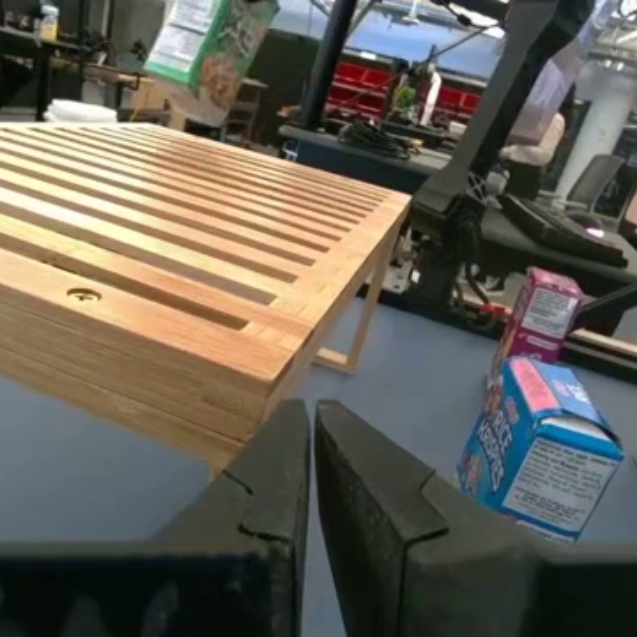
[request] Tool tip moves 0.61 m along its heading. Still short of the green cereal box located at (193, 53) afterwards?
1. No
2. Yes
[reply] 1. No
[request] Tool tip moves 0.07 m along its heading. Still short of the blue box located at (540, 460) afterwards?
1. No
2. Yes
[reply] 2. Yes
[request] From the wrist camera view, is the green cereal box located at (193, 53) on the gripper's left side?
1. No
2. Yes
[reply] 2. Yes
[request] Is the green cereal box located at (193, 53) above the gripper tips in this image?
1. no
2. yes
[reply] 2. yes
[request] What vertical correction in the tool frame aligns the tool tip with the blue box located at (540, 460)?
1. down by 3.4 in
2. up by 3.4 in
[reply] 1. down by 3.4 in
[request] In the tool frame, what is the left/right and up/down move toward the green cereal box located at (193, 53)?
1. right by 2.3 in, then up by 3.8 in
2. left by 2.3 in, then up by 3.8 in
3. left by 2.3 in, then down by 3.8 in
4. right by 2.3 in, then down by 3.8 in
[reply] 2. left by 2.3 in, then up by 3.8 in
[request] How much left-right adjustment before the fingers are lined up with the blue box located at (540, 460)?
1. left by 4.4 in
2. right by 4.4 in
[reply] 2. right by 4.4 in
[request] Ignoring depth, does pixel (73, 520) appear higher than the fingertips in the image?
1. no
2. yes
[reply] 1. no
